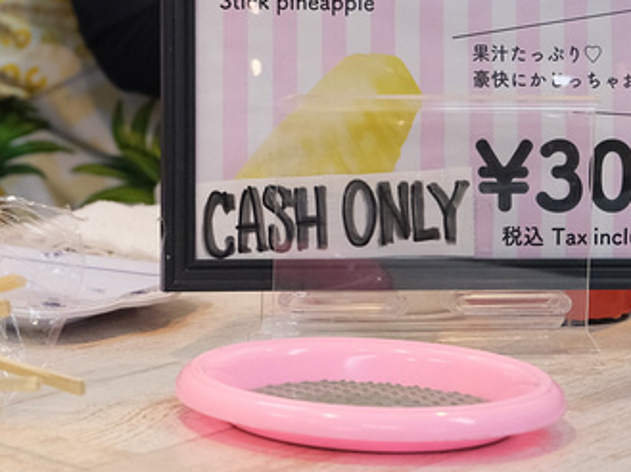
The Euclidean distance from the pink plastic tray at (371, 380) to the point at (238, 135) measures 0.17 meters.
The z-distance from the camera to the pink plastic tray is 1.24 meters.
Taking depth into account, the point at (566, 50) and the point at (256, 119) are 0.19 meters apart.
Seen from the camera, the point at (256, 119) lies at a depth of 1.32 meters.
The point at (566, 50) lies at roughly 1.33 meters from the camera.
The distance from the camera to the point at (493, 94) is 1.32 meters.
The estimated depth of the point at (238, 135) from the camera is 1.32 meters.
